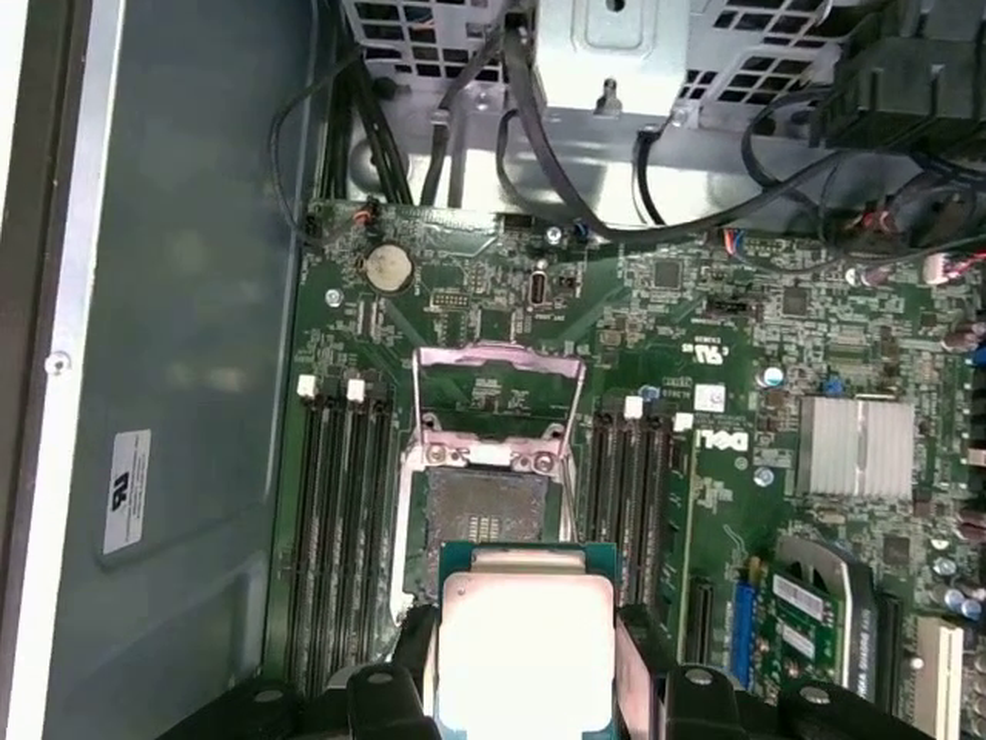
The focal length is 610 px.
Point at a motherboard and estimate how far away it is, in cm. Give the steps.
Pixel: (714, 415)
Edges: (282, 444), (967, 493)
Size in the image = √((967 − 282)² + (493 − 444)²) = 687 px
True size ≈ 30.3 cm
Distance = focal length × true size / size in the image = 610 × 30.3 / 687 = 26.9 cm
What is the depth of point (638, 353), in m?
0.270
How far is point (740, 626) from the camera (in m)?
0.259
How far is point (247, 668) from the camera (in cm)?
25.7
